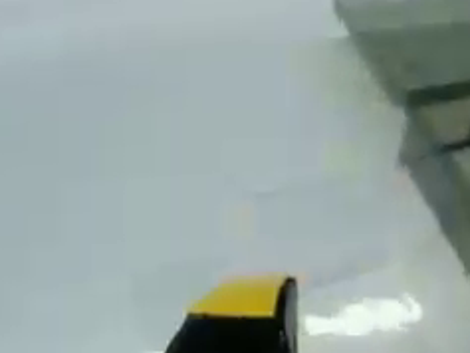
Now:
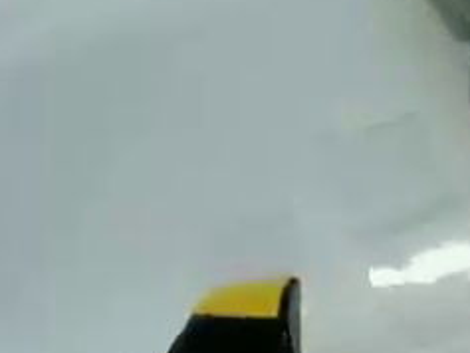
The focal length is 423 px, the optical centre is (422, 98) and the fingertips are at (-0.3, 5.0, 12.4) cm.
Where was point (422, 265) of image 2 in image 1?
[352, 316]
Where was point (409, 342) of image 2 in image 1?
out of view
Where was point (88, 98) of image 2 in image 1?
[35, 123]
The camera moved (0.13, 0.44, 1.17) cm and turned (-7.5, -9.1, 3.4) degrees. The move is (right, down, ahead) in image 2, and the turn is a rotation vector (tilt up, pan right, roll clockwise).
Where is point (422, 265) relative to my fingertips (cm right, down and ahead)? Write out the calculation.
Same point in image 1: (352, 316)
Lens distortion: too large to triangulate
Estimated depth ~ 16.8 cm
Right of the camera ~ 0.0 cm
Down from the camera ~ 7.0 cm
Offset = (right, down, depth) - fingertips = (0.0, 7.0, 16.8) - (-0.3, 5.0, 12.4) = (0.3, 2.0, 4.4) cm
Between the fingers? no
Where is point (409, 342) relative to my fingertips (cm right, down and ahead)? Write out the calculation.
Same point in image 1: out of view, so can't triangulate
Estimated depth ~ 14.6 cm
Right of the camera ~ -0.5 cm
Down from the camera ~ 9.6 cm
Offset = (right, down, depth) - fingertips = (-0.5, 9.6, 14.6) - (-0.3, 5.0, 12.4) = (-0.2, 4.6, 2.2) cm
Between the fingers? no
